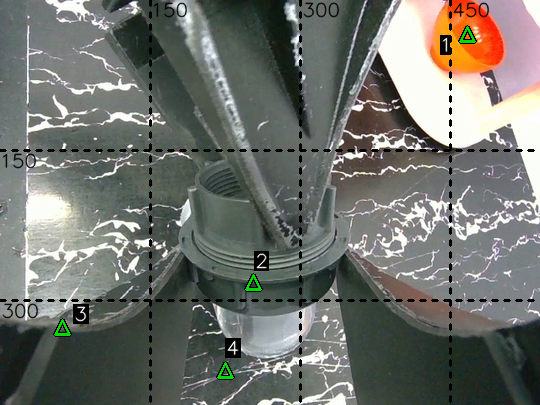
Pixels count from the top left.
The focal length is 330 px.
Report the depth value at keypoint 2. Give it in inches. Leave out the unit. 4.2
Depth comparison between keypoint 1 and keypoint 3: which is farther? keypoint 1
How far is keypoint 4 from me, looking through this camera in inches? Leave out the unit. 11.4
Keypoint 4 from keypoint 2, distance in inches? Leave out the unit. 8.8
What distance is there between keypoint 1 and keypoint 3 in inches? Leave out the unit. 22.9
